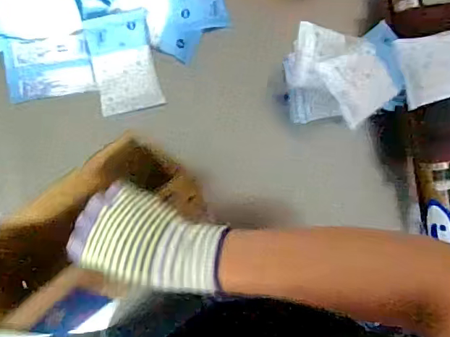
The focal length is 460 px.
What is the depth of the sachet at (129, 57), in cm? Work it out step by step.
Endpoints: (111, 13), (135, 112)
Physical size ≈ 13.7 cm
Size in pixels = √((135 − 111)² + (112 − 13)²) = 102 px
Depth = focal length × physical size ÷ size in pixels = 460 × 13.7 ÷ 102 = 61.8 cm
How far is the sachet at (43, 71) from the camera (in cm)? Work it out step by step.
Endpoints: (5, 73), (90, 61)
Physical size ≈ 11.8 cm
Size in pixels = √((90 − 5)² + (73 − 61)²) = 86 px
Depth = focal length × physical size ÷ size in pixels = 460 × 11.8 ÷ 86 = 63.1 cm
